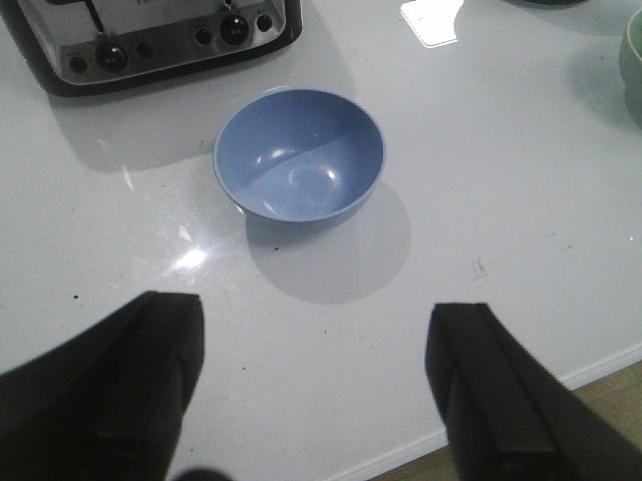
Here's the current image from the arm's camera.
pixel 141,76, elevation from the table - 24 mm
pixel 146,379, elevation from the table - 265 mm
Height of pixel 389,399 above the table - 0 mm
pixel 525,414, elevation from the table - 268 mm
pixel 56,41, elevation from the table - 72 mm
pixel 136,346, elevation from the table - 261 mm
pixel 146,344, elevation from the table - 260 mm
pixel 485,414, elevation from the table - 268 mm
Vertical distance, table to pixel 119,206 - 0 mm
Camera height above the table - 349 mm
